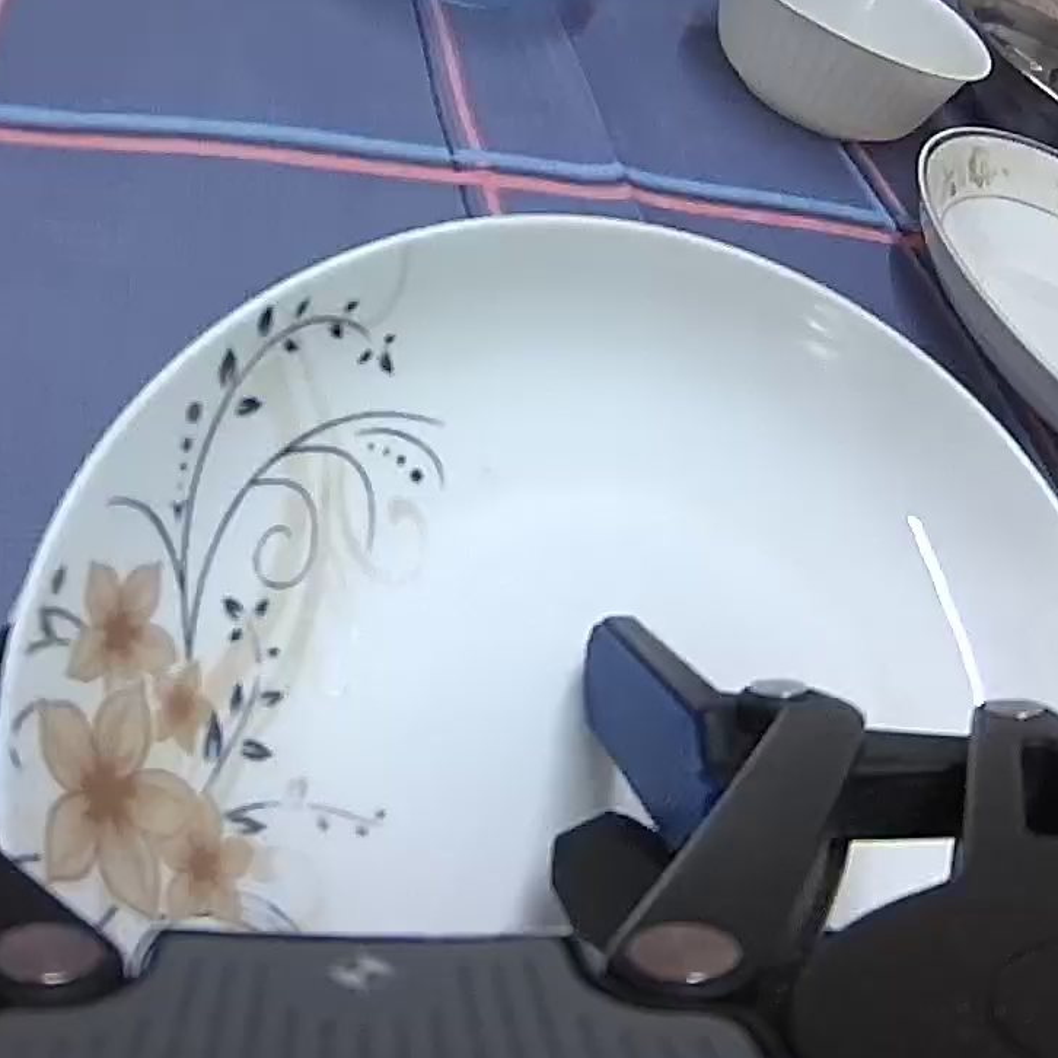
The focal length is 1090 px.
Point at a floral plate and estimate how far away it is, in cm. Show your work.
Position in the image: (316, 590)
Opposite edges: (424, 230), (583, 818)
Apparent size = sqrt((583 - 424)**2 + (818 - 230)**2) = 609 px
True size ~ 9.2 cm
Depth = focal length * true size / apparent size = 1090 * 9.2 / 609 = 16.5 cm
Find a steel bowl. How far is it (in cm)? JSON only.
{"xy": [1052, 98], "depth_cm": 35.3}
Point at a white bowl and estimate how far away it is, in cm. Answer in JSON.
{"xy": [834, 38], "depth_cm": 32.3}
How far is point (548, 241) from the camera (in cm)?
17.4
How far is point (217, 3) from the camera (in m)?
0.34
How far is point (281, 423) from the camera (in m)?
0.16
